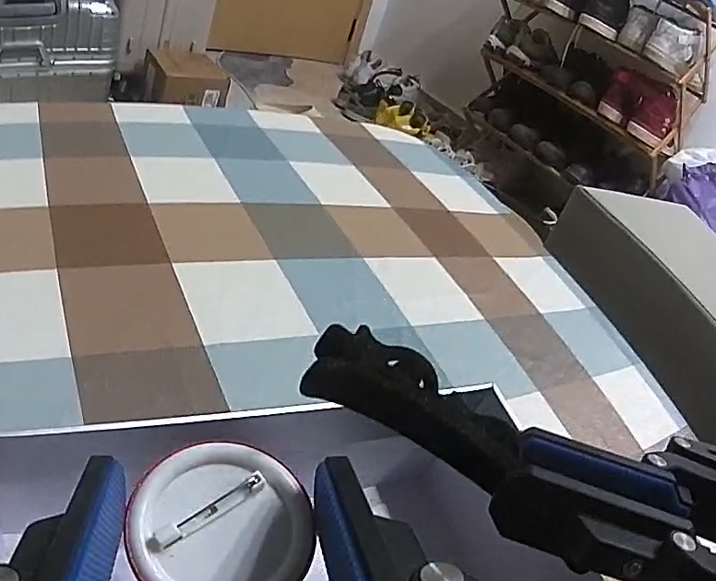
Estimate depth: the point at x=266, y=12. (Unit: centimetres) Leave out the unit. 207.8
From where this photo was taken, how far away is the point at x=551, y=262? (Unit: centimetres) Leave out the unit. 48.4
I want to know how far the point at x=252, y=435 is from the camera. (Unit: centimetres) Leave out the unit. 16.7
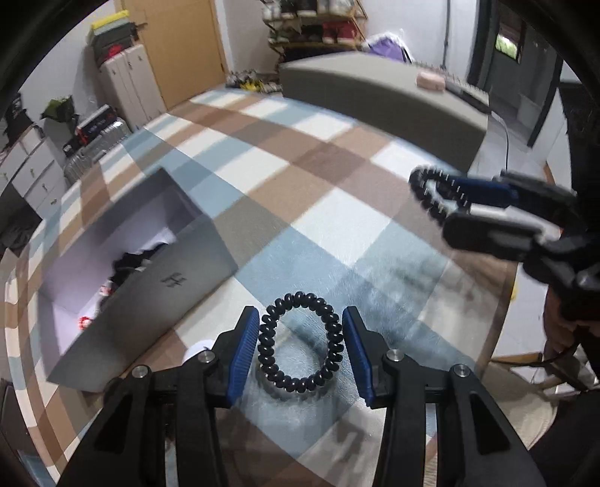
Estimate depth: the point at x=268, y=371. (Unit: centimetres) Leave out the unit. 11.1
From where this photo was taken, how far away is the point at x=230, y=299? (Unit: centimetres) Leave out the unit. 16.3
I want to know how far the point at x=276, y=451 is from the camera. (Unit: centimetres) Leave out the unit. 10.6
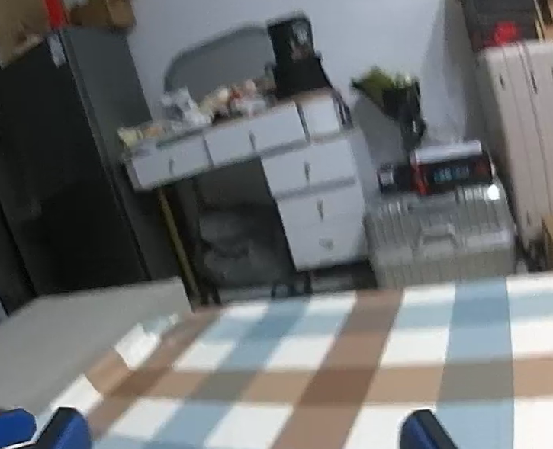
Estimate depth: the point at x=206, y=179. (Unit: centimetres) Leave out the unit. 232.9
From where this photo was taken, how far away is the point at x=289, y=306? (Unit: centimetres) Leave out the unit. 62.5
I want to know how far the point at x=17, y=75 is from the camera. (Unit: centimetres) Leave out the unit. 196.6
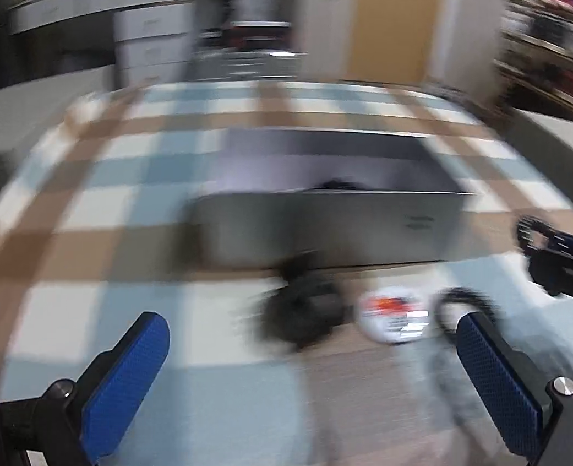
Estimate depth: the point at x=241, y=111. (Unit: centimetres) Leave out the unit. 46.4
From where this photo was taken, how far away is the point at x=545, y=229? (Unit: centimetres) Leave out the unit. 16.3
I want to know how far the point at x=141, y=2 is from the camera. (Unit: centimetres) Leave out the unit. 121.1
